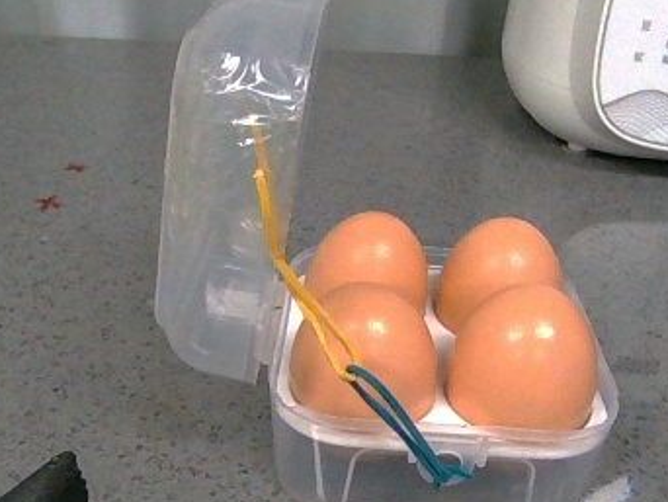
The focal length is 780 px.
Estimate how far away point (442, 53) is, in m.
0.70
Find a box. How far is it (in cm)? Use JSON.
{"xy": [227, 315], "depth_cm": 20.0}
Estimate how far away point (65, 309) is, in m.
0.32
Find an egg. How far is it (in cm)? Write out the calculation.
Location: (522, 370)
Edge pixels: (452, 356), (596, 356)
Size in the image = 596 - 452 = 144 px
Actual size ≈ 4.0 cm
Depth = focal length × actual size / size in the image = 780 × 4.0 / 144 = 21.7 cm
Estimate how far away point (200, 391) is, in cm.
27.6
